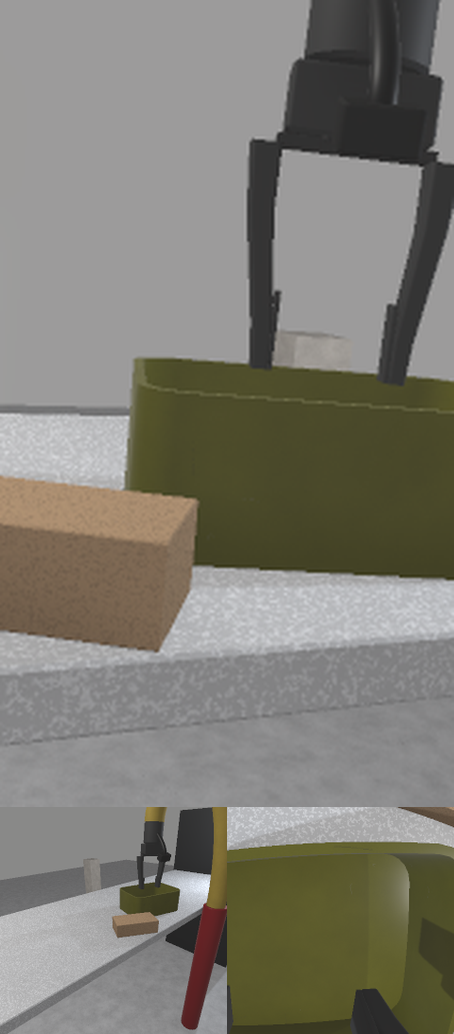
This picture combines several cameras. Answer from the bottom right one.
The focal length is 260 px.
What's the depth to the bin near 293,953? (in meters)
Estimated at 0.21 m.
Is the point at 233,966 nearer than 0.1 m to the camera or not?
no
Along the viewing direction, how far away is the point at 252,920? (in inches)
8 in or so.
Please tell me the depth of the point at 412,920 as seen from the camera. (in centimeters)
It's 21 cm away.
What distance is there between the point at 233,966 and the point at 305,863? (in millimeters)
My estimate is 103 mm.
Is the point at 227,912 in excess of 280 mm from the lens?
no
